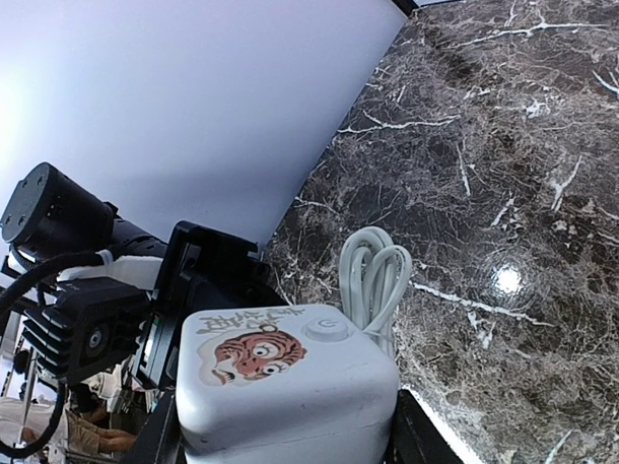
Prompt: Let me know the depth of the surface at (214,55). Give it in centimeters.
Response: 57.6

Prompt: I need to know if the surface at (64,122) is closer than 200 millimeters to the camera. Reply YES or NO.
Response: NO

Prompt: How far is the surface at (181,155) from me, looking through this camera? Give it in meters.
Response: 0.615

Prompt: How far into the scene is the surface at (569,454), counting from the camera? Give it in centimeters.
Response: 19.0

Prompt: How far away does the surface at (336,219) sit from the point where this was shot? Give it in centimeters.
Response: 56.9

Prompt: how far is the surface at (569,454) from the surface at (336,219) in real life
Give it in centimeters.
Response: 46.3

